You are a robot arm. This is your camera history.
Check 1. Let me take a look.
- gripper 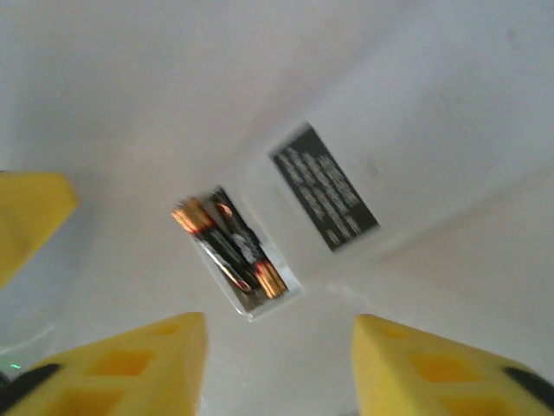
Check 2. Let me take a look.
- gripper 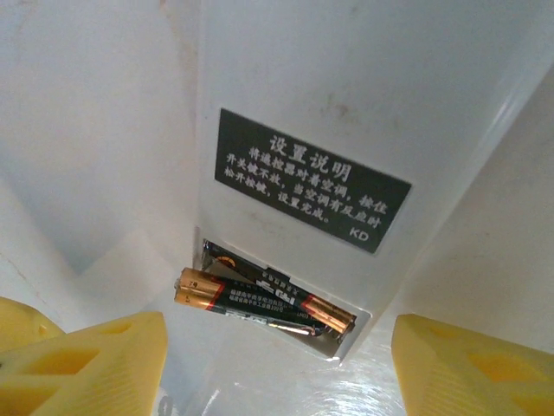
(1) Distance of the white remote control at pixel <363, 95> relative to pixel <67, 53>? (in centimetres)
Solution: My estimate is 9.5 centimeters.
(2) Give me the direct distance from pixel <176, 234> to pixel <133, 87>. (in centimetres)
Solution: That's roughly 5.3 centimeters.
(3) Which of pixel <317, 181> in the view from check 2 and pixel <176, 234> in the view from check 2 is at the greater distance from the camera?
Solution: Pixel <176, 234> in the view from check 2.
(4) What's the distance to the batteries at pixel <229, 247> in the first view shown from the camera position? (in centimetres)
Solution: It's roughly 12.6 centimeters from the lens.
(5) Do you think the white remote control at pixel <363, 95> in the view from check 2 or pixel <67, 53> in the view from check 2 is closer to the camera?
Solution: The white remote control at pixel <363, 95> in the view from check 2 is closer.
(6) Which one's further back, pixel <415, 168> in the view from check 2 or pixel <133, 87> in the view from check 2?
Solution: pixel <133, 87> in the view from check 2
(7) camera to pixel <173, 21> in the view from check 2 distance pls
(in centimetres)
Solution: About 7.9 centimeters.
